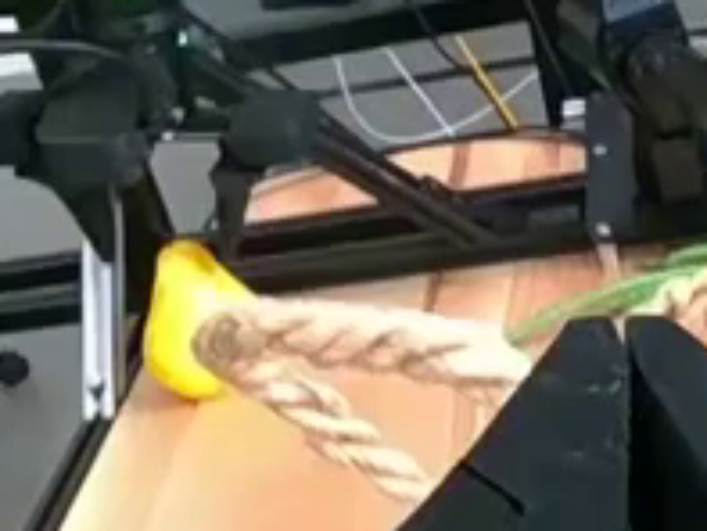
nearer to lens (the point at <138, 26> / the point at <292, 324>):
the point at <292, 324>
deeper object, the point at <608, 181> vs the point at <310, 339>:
the point at <608, 181>
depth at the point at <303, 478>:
25.7 inches
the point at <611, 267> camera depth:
28.5 inches
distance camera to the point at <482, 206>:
31.3 inches
